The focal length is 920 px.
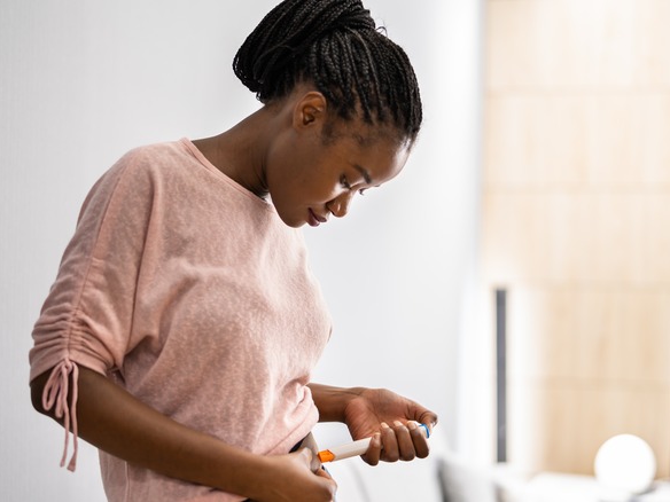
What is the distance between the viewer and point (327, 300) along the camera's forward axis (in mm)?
2379

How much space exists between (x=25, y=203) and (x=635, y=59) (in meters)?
3.94

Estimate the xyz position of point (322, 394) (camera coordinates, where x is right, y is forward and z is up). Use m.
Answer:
(-0.01, 1.12, -0.17)

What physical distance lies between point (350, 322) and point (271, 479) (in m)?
1.77

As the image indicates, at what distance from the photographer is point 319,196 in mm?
928

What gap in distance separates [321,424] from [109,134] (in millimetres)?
1329

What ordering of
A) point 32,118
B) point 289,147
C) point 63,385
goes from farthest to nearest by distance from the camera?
1. point 32,118
2. point 289,147
3. point 63,385

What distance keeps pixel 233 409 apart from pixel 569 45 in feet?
13.4

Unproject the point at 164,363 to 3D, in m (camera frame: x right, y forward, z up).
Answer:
(-0.15, 0.83, -0.10)

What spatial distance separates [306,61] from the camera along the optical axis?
3.06 feet

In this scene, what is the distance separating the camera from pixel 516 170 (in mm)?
4637

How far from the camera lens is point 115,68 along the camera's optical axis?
1345 mm

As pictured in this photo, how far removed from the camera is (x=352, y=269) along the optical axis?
2613mm

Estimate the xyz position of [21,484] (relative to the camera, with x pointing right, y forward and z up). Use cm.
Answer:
(-39, 113, -29)

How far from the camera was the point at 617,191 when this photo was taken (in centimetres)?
451

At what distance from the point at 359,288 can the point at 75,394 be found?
195 centimetres

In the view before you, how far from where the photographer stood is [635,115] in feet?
14.7

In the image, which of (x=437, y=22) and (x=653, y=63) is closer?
(x=437, y=22)

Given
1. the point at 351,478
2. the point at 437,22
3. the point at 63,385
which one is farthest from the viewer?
the point at 437,22

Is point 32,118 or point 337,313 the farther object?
point 337,313

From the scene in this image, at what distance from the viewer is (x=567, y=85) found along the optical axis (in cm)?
457

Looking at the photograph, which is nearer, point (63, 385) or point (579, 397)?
point (63, 385)

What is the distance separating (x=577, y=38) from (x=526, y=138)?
0.54 m
